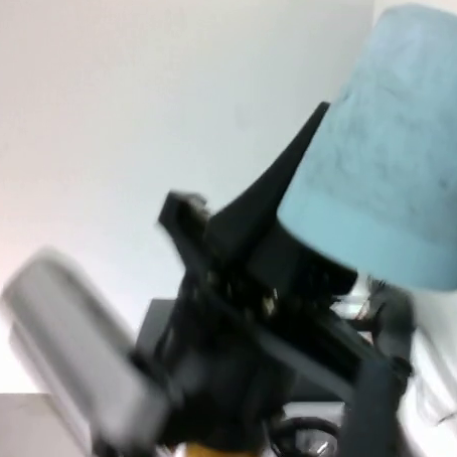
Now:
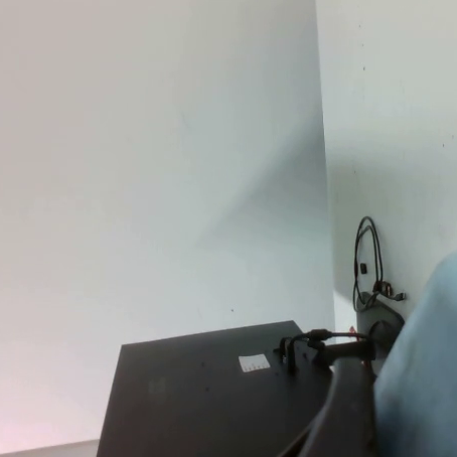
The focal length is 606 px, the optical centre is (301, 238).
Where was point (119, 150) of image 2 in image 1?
[170, 125]
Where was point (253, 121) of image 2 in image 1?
[294, 118]
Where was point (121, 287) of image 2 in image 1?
[150, 250]
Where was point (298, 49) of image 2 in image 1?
[345, 60]
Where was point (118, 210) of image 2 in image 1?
[159, 180]
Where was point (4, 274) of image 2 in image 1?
[48, 220]
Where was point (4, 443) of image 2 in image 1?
[18, 378]
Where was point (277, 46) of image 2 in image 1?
[326, 54]
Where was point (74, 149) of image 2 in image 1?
[131, 118]
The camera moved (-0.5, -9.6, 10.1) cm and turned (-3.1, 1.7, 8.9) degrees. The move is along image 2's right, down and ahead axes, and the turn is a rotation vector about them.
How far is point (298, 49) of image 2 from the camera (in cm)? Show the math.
Match in image 1: (345, 60)
Lens distortion: small
Without the rotation = (345, 60) rotated by (3.1, -1.7, -8.9) degrees = (297, 21)
Disparity in y = 21 − 49 = -28 px
Pixels from centre = 21 − 238 = -217 px
Depth = (focal length × move down − pixels from centre × move ahead) ÷ disparity = (606 × (-9.6) − (-217) × 10.1) ÷ (-28) = (-5817.6 − (-2191.7)) ÷ (-28) = -3625.9 ÷ (-28) = 129.5 cm
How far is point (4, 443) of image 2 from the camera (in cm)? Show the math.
Match in image 1: (18, 378)
Lens distortion: small
Without the rotation = (18, 378) rotated by (3.1, -1.7, -8.9) degrees = (22, 389)
Disparity in y = 389 − 443 = -54 px
Pixels from centre = 389 − 238 = 151 px
Depth = (focal length × move down − pixels from centre × move ahead) ÷ disparity = (606 × (-9.6) − 151 × 10.1) ÷ (-54) = (-5817.6 − 1525.1) ÷ (-54) = -7342.7 ÷ (-54) = 136.0 cm
